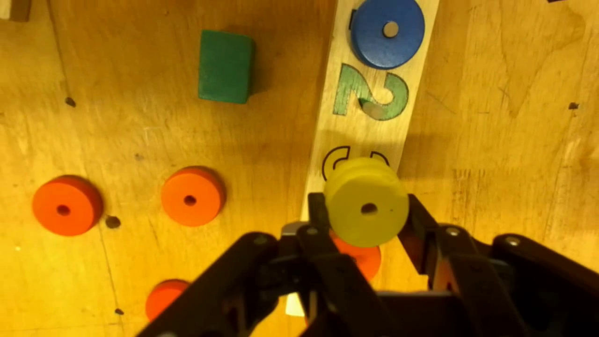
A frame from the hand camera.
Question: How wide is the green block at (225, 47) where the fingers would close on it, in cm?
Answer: 2.3 cm

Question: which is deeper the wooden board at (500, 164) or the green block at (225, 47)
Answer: the wooden board

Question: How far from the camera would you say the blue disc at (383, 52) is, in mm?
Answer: 166 mm

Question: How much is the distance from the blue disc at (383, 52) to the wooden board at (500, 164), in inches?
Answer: 4.7 in

